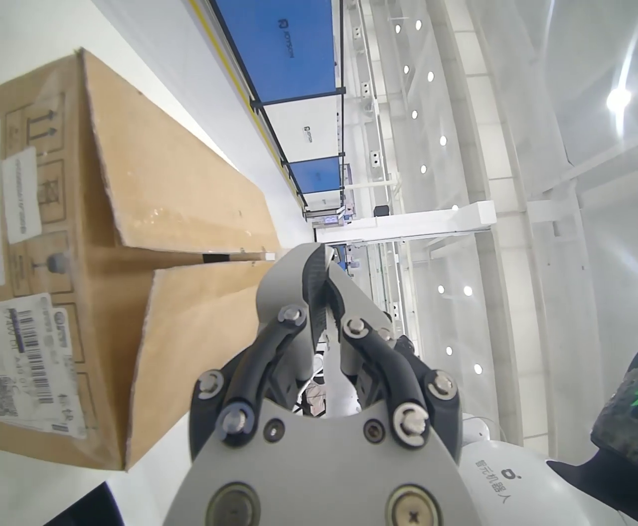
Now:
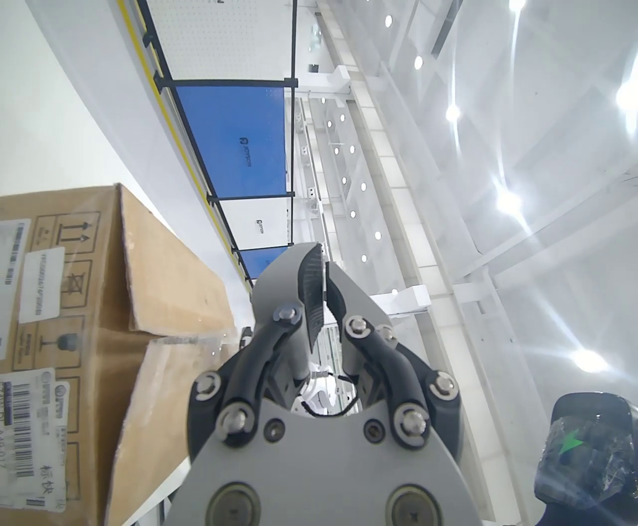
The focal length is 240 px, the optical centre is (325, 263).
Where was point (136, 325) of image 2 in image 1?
[122, 239]
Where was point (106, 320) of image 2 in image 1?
[97, 235]
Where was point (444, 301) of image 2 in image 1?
[513, 219]
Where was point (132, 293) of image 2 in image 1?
[111, 200]
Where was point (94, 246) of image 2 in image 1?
[63, 141]
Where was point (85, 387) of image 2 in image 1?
[83, 314]
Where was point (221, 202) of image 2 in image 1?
[265, 108]
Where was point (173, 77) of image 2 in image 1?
out of view
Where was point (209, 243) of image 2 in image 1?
[256, 157]
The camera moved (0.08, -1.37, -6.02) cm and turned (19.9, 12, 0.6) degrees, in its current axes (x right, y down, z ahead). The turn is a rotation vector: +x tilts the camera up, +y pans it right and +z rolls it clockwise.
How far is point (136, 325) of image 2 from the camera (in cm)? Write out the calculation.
Match in image 1: (122, 239)
Lens distortion: too large to triangulate
Depth ≈ 14.5 cm
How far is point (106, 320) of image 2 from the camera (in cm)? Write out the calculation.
Match in image 1: (97, 235)
Lens distortion: too large to triangulate
Depth ≈ 14.9 cm
